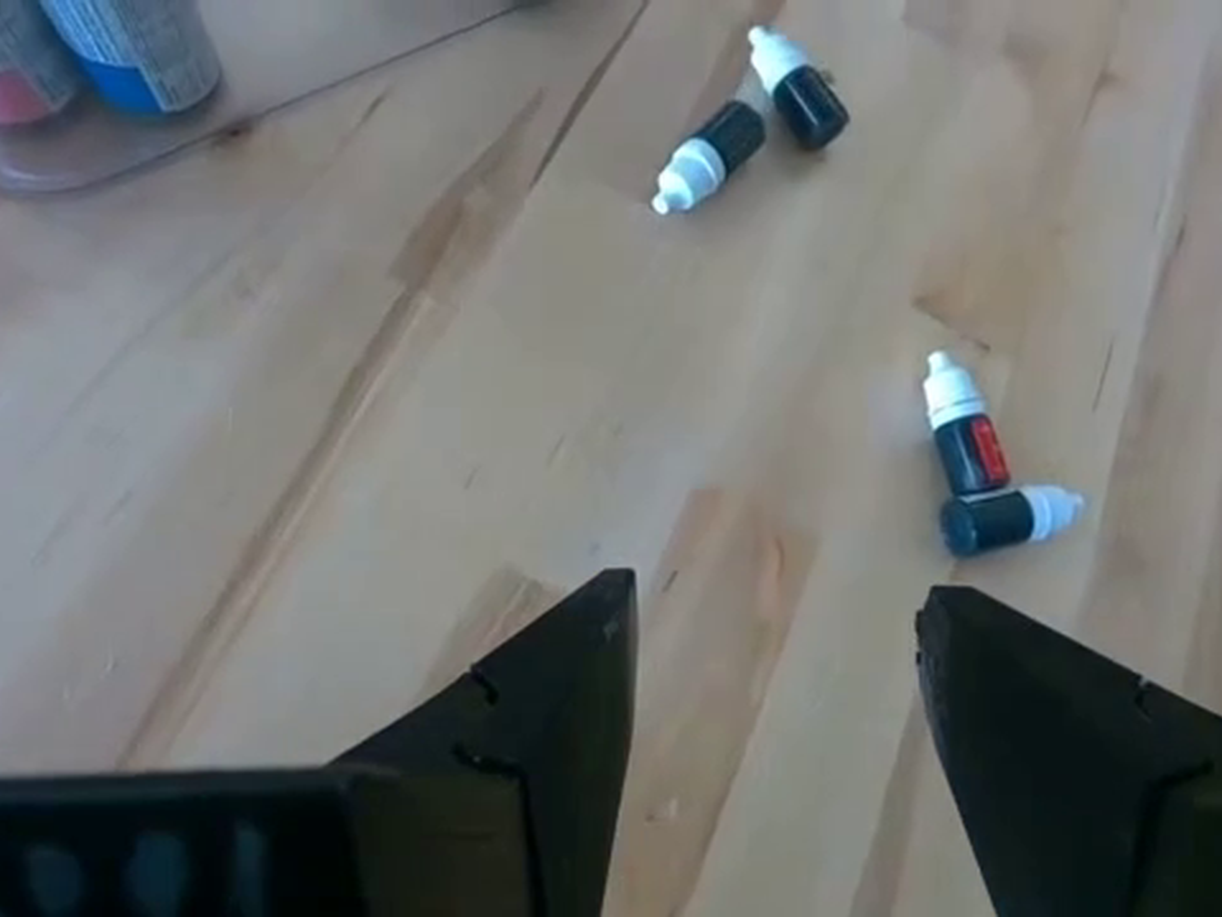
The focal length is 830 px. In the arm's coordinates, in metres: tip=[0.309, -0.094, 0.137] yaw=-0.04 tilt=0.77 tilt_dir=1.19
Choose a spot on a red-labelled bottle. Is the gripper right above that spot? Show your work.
Red-labelled bottle: pixel (955, 408)
Going straight down, the gripper lands at: (604, 699)
Offset right in the image ~ 0.104 m
Offset up in the image ~ 0.090 m
Image right, in the arm's axes = (cos(yaw), sin(yaw)) = (cos(-0.04), sin(-0.04)) = (0.999, -0.040)
Image up, in the arm's axes = (-sin(yaw), cos(yaw)) = (0.040, 0.999)
Move = offset right * image right + offset up * image up = 0.104 * (0.999, -0.040) + 0.090 * (0.040, 0.999) = (0.107, 0.086) m
New position = tip + move = (0.309, -0.094) + (0.107, 0.086) = (0.416, -0.008) m
Distance to move = sqrt(0.107**2 + 0.086**2) = 0.137 m
Lined up (within 0.02 m)? 0.137 >= 0.02, so no
